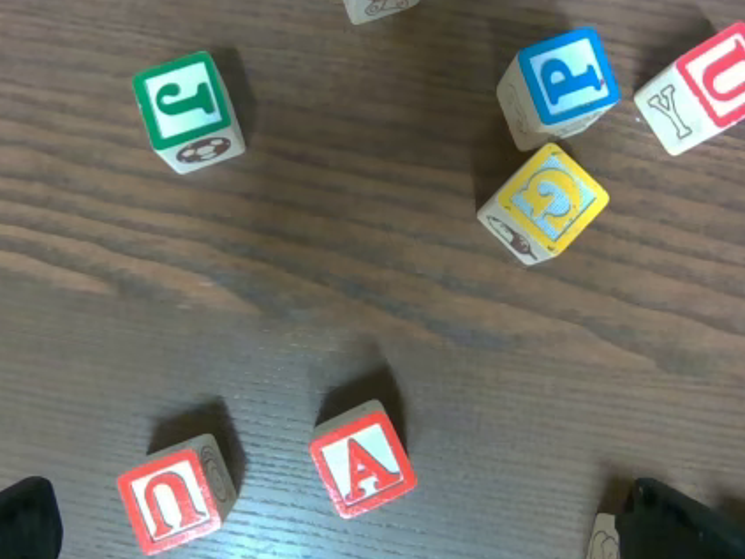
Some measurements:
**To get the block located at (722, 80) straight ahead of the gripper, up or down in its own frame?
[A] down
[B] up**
[B] up

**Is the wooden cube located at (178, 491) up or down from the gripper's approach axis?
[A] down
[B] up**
[A] down

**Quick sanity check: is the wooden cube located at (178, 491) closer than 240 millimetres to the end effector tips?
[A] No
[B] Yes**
[B] Yes

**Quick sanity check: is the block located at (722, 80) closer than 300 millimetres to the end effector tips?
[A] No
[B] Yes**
[B] Yes

